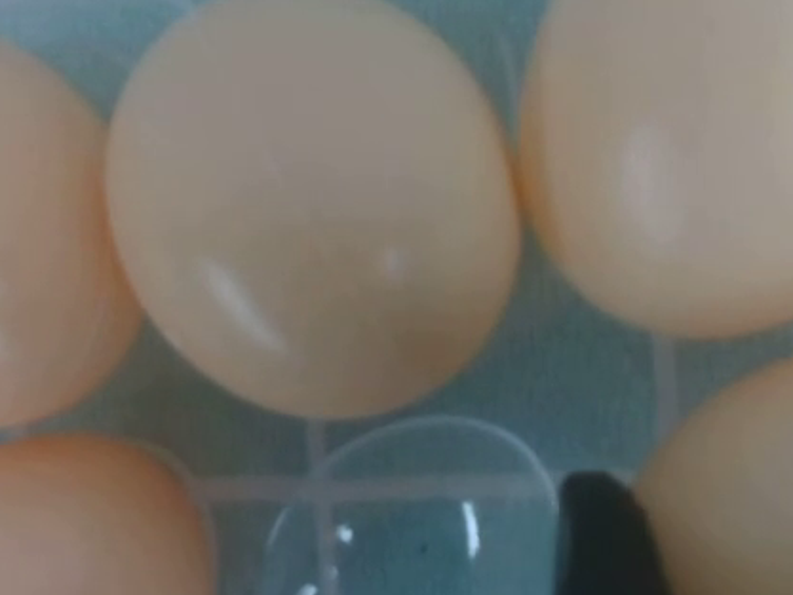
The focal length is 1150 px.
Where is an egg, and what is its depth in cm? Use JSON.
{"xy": [314, 217], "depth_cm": 10.9}
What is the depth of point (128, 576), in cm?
13.3
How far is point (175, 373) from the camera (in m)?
0.165
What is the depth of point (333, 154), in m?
0.109
